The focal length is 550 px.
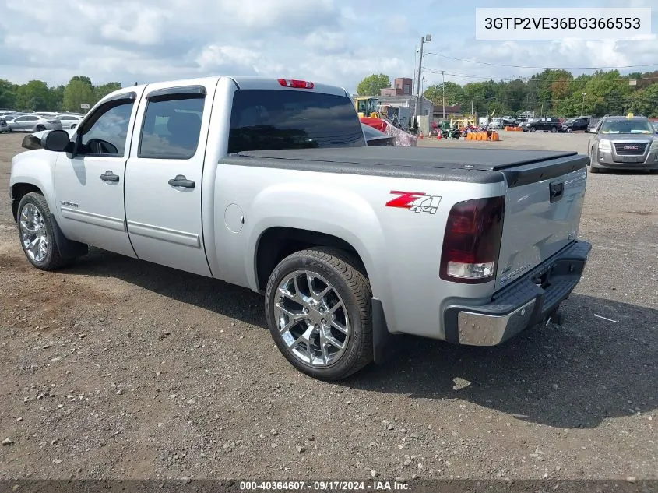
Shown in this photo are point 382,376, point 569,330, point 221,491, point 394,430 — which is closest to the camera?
point 221,491

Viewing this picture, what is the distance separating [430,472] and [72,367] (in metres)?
2.49

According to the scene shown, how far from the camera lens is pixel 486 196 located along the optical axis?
2.74 m

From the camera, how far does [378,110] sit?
43406 millimetres

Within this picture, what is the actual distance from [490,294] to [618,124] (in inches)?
583

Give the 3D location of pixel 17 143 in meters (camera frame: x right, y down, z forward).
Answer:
(-15.47, -5.10, 27.55)

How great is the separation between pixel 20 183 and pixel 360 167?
4385 mm

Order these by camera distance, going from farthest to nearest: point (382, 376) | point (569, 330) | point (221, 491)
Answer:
point (569, 330), point (382, 376), point (221, 491)

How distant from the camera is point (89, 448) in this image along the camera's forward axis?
9.57 ft

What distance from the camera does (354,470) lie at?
2.76 meters

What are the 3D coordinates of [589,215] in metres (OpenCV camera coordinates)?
(4.27, -0.51, 9.09)

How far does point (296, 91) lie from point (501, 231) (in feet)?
8.08

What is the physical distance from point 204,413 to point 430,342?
176 cm

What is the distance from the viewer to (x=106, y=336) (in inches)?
168

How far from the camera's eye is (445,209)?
281 cm

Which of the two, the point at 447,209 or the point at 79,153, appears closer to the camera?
the point at 447,209

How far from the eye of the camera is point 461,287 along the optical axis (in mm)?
2895

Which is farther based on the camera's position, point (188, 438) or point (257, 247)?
point (257, 247)

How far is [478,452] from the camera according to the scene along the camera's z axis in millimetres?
2881

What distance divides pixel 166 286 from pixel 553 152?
11.9ft

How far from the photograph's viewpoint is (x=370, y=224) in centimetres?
307

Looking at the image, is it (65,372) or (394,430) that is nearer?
(394,430)

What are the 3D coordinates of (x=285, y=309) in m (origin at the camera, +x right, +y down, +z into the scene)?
(-0.29, 0.42, 3.68)
